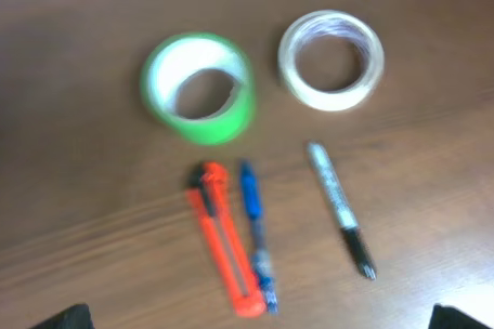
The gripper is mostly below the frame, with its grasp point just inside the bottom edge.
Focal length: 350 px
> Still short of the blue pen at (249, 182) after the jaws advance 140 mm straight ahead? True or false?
true
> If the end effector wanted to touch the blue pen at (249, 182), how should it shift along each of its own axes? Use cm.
Move 1.6 cm left, 5.7 cm down and 23.6 cm forward.
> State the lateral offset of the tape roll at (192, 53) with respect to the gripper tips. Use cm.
Should be 7.0 cm left.
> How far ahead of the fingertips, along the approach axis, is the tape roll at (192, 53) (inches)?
The tape roll at (192, 53): 11.1 in.
